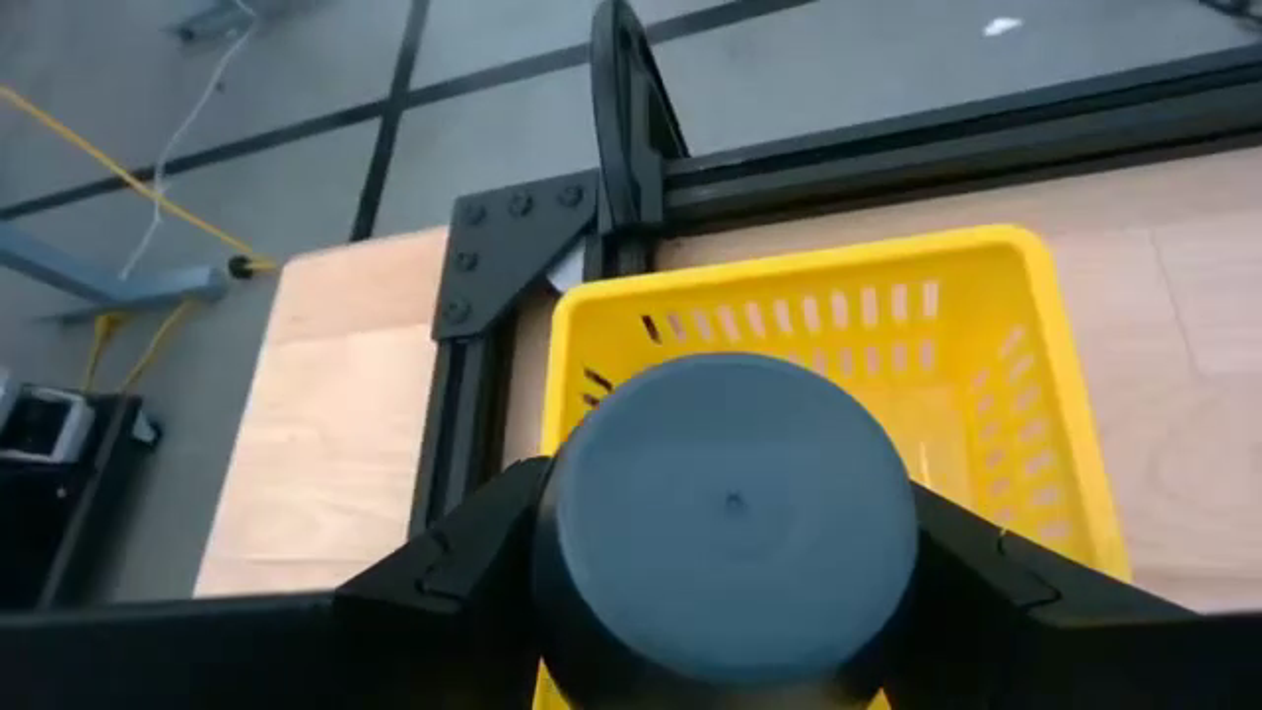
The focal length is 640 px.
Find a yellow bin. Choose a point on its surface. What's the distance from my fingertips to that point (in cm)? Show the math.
Where the fingertips would meet: pixel (695, 474), depth ~ 11.0 cm
Yellow bin: pixel (921, 316), depth ~ 15.9 cm
Forward = object depth - fingertip depth = 15.9 - 11.0 = 4.9 cm
Right of the fingertips ~ 6.1 cm
Down from the fingertips ~ -3.0 cm
Total distance = sqrt(forward**2 + right**2 + down**2) = sqrt(4.9**2 + 6.1**2 + (-3.0)**2) = 8.4 cm
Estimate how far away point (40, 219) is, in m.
2.104
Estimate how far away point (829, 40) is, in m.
1.236
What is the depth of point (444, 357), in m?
0.219
